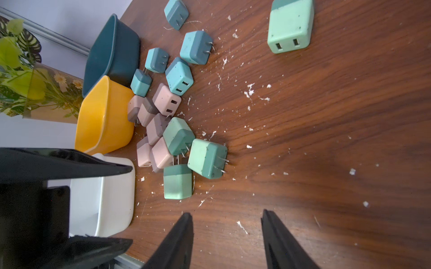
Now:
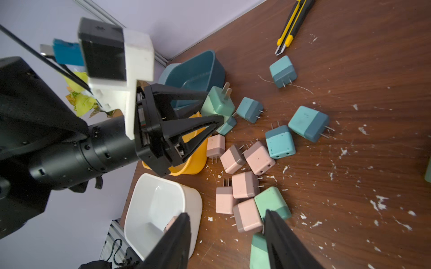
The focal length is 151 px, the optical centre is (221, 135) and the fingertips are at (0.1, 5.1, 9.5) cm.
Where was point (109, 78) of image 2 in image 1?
out of view
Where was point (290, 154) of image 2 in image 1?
[189, 84]
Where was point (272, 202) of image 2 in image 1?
[174, 130]
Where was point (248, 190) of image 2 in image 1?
[157, 130]
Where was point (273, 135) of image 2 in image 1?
[169, 71]
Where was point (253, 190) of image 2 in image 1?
[161, 128]
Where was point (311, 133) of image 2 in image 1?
[194, 52]
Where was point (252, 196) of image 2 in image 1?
[161, 134]
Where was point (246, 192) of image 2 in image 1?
[156, 133]
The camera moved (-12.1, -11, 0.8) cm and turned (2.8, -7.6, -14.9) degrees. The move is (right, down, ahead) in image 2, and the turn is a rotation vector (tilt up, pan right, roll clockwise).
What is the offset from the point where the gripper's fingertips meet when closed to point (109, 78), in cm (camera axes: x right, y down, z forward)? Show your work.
Match in image 1: out of view, so can't triangulate
Depth ≈ 12.4 cm
Right of the camera ≈ -9.3 cm
Down from the camera ≈ -4.4 cm
Offset = (right, down, depth) - fingertips = (-9.3, -4.4, 12.4) - (0.1, 5.1, 9.5) = (-9.4, -9.5, 2.9) cm
Would closing now pinch that exact spot? no
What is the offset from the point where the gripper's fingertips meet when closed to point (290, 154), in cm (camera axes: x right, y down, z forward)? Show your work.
Match in image 1: (189, 84)
Lens distortion: small
Without the rotation = (189, 84) rotated by (-2.8, 7.6, 14.9) degrees = (222, 89)
Disparity in x = 222 - 290 = -68 px
Pixels from centre = 222 - 221 = 1 px
Depth = (focal length * move right - pixels from centre * move ahead) / disparity = (151 * (-12.1) - 1 * 0.8) / (-68) = (-1827.1 - 0.8) / (-68) = -1827.9 / (-68) = 26.9 cm
Right of the camera ≈ 12.2 cm
Down from the camera ≈ 3.2 cm
Offset = (right, down, depth) - fingertips = (12.2, 3.2, 26.9) - (0.1, 5.1, 9.5) = (12.1, -1.9, 17.4) cm
Would closing now pinch that exact spot? no
